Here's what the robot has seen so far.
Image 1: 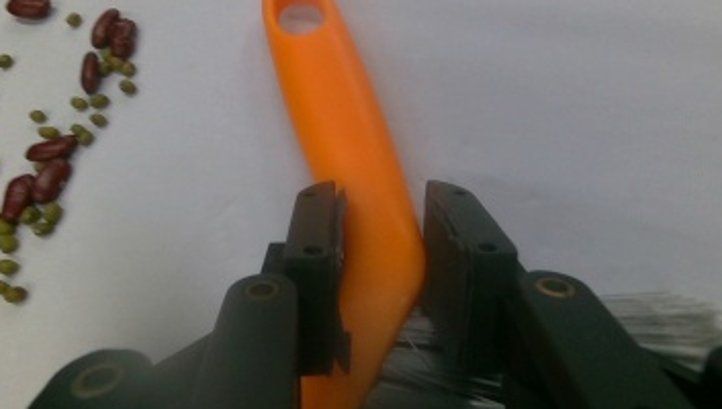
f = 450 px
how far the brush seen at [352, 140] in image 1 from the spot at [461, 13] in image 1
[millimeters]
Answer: 76 millimeters
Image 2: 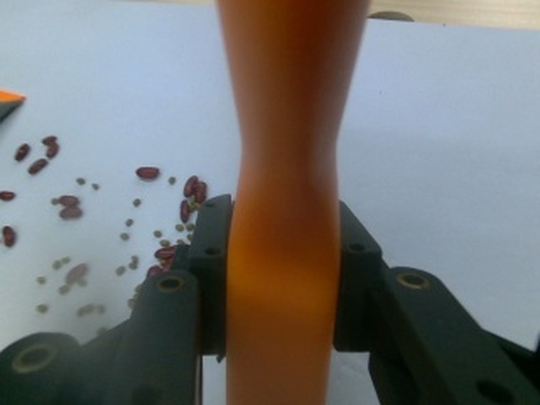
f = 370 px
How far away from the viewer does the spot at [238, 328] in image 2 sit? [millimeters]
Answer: 78 millimeters
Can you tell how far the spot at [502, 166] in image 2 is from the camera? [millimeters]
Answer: 225 millimeters
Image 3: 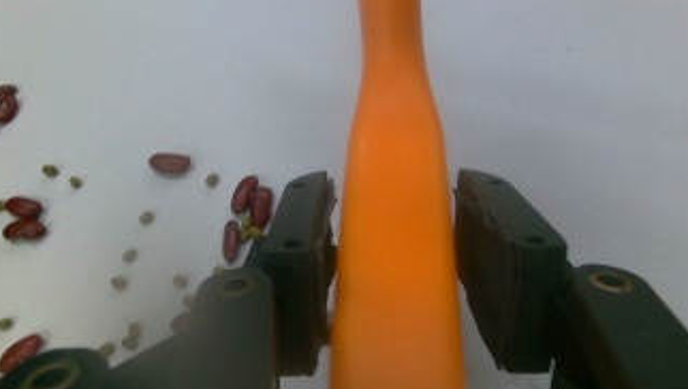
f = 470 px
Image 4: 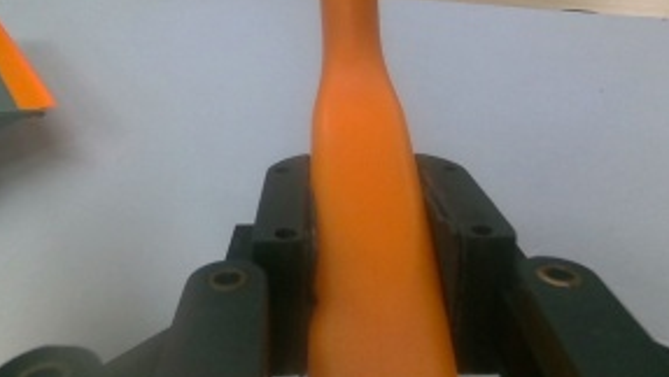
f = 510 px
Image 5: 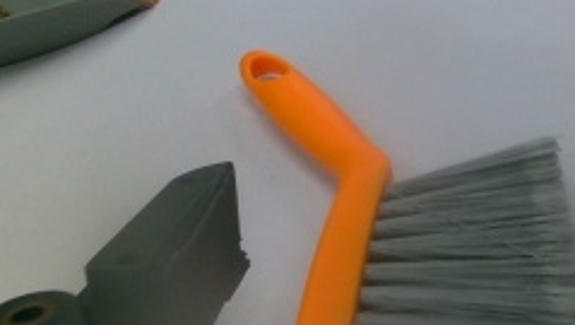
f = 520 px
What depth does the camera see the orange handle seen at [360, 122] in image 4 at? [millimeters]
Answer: 115 millimeters
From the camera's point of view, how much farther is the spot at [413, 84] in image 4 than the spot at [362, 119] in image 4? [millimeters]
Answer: 168 millimeters
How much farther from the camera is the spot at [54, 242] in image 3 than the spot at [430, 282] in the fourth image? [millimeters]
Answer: 97 millimeters
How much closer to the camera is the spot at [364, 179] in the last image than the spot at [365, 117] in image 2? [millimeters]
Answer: 74 millimeters
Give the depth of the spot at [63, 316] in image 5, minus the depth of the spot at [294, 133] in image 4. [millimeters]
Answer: -200 millimeters
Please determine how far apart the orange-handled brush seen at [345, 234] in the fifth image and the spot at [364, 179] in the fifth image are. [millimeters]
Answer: 27 millimeters
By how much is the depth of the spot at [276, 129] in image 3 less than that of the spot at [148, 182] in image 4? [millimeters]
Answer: 60 millimeters
